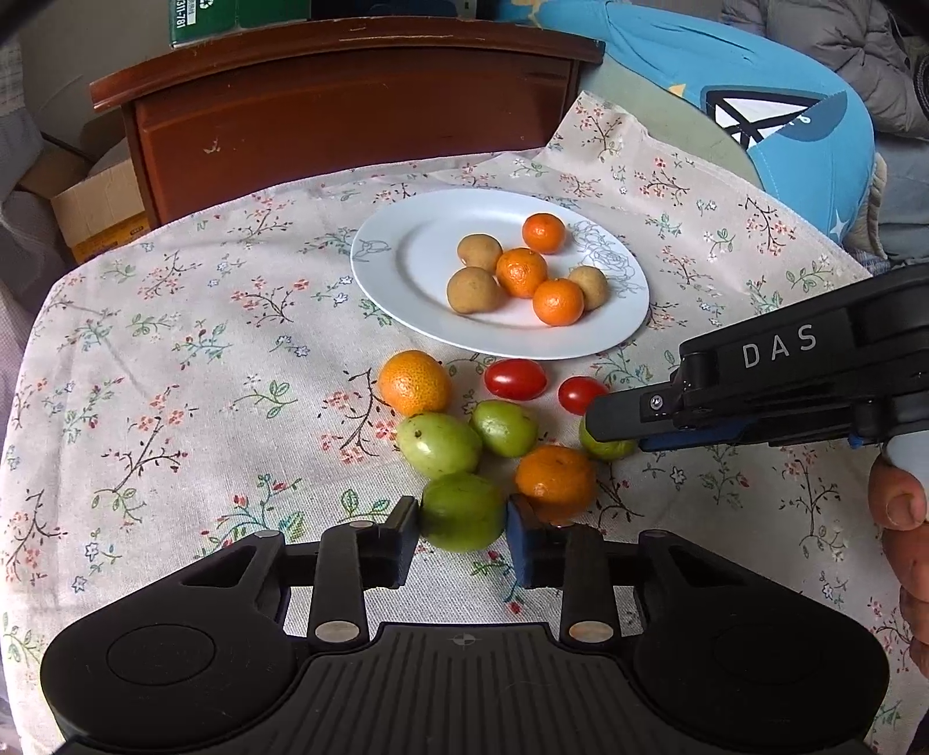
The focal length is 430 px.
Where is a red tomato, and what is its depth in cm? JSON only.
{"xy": [508, 378], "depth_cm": 21.0}
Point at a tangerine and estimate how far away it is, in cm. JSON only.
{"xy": [414, 384], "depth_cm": 18.5}
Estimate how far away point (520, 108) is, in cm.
38.1
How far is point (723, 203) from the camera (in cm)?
30.3
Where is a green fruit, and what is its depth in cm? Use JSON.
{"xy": [463, 509], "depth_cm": 14.2}
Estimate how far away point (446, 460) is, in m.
0.169
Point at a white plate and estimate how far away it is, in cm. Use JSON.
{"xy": [404, 261], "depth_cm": 27.6}
